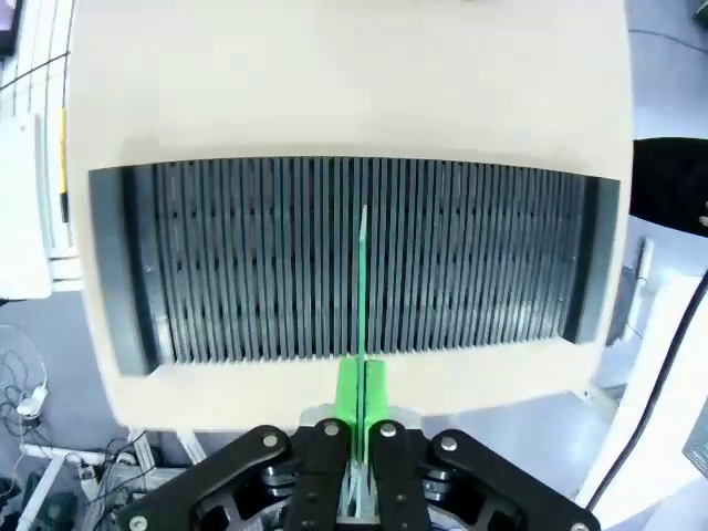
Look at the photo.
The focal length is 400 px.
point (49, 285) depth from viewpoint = 42.1 cm
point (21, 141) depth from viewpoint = 35.8 cm
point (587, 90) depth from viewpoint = 34.3 cm
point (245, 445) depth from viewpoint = 9.7 cm
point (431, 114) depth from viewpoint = 32.8 cm
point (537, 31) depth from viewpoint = 31.6 cm
